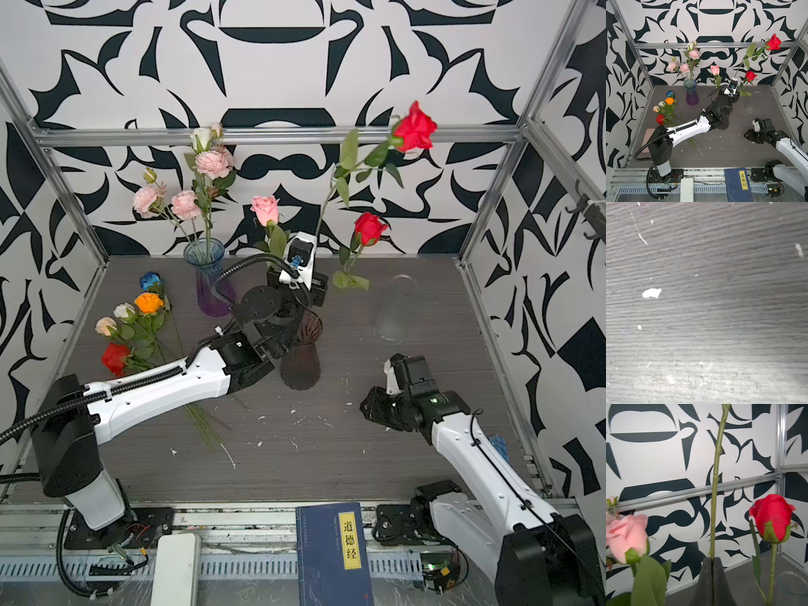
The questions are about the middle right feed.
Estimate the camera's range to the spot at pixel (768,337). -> 143 mm
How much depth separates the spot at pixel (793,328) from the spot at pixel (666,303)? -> 21 mm
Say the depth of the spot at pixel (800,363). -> 140 mm
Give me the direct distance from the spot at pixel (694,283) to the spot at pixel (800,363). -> 64 mm
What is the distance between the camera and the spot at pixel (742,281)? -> 142 mm
